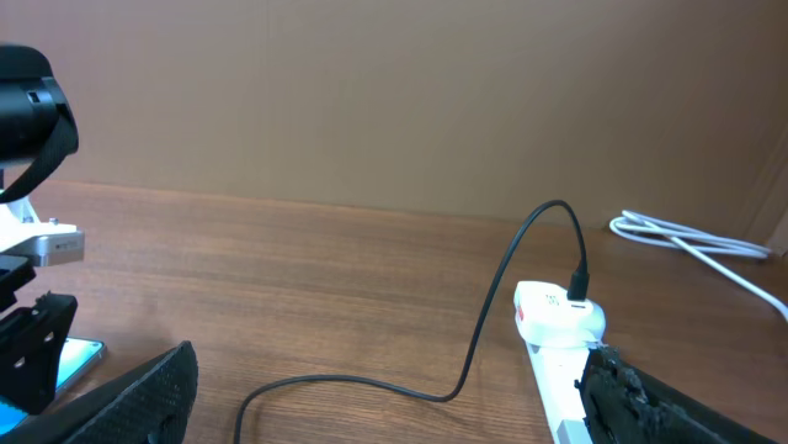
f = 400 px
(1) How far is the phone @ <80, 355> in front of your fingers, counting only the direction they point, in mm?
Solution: 170 millimeters
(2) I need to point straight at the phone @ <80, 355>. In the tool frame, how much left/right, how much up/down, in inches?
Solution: 9.8 inches left, 6.2 inches down
